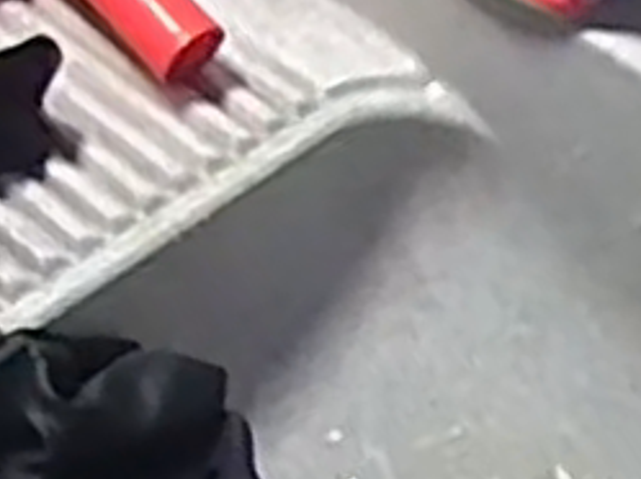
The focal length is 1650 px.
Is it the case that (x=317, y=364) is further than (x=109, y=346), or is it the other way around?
(x=317, y=364)

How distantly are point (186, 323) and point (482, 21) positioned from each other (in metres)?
0.182

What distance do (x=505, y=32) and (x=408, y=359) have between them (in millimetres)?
162

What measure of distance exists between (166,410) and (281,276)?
0.399ft

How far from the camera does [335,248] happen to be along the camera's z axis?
2.487 ft

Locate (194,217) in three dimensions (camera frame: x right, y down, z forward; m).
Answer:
(-0.053, -0.009, 0.701)

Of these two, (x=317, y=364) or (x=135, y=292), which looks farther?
(x=317, y=364)

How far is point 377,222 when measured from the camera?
2.520 ft

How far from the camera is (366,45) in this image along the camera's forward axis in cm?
77.2

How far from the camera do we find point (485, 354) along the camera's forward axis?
777mm

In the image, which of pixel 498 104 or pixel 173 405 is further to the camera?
pixel 498 104

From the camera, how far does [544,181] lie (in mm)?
748

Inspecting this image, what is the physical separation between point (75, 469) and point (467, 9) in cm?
26.8

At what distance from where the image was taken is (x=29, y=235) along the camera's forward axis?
67.7 cm

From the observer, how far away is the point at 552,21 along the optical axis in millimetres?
692

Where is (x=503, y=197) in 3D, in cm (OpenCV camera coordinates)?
(8.4, -1.9, 76.8)

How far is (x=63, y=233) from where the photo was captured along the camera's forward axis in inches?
26.80

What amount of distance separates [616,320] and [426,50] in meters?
0.150

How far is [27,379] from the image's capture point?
60.1 cm

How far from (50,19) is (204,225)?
135 millimetres

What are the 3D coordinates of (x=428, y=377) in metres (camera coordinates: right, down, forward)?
(0.051, 0.065, 0.782)
